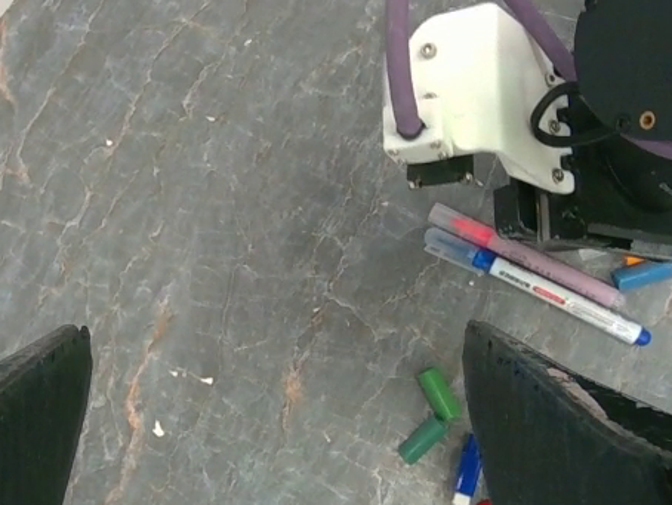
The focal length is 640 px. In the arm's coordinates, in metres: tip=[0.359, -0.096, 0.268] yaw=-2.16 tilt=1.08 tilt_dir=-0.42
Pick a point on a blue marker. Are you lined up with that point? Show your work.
Blue marker: at (458, 251)
Where the gripper would land, going straight down: (401, 355)
Offset right in the picture ≈ 0.036 m
Offset up in the picture ≈ 0.061 m
Picture right, in the arm's axes = (cos(yaw), sin(yaw)) = (cos(-2.16), sin(-2.16)) = (-0.556, -0.831)
Picture up, in the arm's axes = (-sin(yaw), cos(yaw)) = (0.831, -0.556)
Move = offset right × picture right + offset up × picture up = 0.036 × (-0.556, -0.831) + 0.061 × (0.831, -0.556) = (0.031, -0.064) m
Goal = tip + move = (0.359, -0.096) + (0.031, -0.064) = (0.390, -0.160) m
Length of the move = √(0.031² + (-0.064)²) = 0.071 m
Lined up (within 0.02 m)? 0.071 ≥ 0.02, so no
